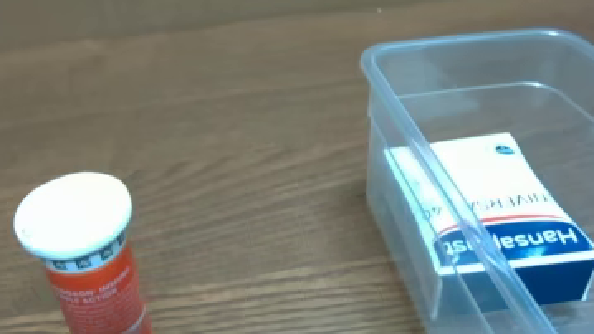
What's the length of the vector from point 148,329 to point 177,131? I need it in inches. Digits only.
=> 10.1
Okay, point 252,268 versus point 5,134: which one's closer to the camera?
=> point 252,268
distance camera point 144,276
I need it in inches. Digits only.
=> 12.0
Find which of point 277,323 and point 177,131 lies farther from the camera.
=> point 177,131
Point 277,323 is how far from point 144,276? I need it in inches. Digits only.
=> 3.3
What is the distance between the camera and point 300,131? I need it in inches. Digits only.
=> 16.8
In this picture, how far from the camera is point 148,329? I need it in inches. Digits only.
=> 7.4
